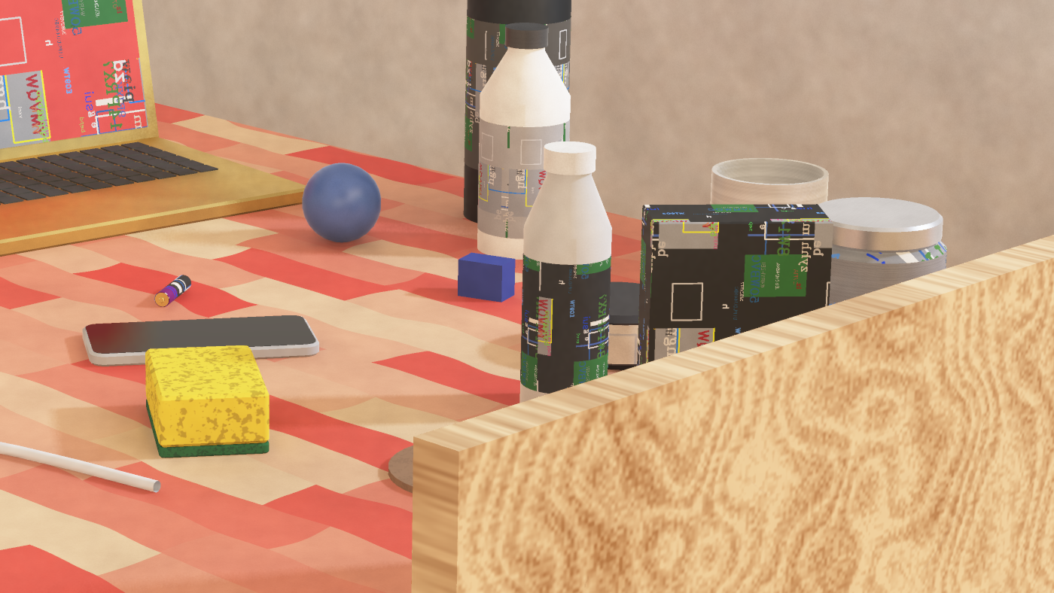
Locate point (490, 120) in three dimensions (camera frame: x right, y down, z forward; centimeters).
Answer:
(-2.5, -12.3, 202.1)

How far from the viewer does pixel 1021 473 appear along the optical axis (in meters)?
1.166

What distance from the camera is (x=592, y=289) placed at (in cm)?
168.0

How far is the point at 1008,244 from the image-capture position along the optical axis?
2.211 meters

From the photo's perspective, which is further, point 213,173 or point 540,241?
point 213,173

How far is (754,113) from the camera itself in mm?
2354

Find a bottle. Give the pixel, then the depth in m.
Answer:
(565,276), 1.673 m

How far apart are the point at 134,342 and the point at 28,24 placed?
1.748 ft

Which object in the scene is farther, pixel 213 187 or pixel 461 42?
pixel 461 42

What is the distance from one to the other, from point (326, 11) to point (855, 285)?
1080 mm

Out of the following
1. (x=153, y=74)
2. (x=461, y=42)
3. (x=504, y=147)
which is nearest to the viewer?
(x=504, y=147)

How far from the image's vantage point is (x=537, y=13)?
6.828 feet

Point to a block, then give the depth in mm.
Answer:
(486, 277), 1932 mm

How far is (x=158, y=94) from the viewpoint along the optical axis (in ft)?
9.375

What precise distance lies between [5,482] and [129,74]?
791 millimetres

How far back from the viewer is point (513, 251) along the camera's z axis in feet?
6.681

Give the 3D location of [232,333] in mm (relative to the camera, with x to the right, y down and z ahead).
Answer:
(-184, 23, 1820)

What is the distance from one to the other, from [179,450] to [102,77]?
741mm

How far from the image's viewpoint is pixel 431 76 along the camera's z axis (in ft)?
8.519
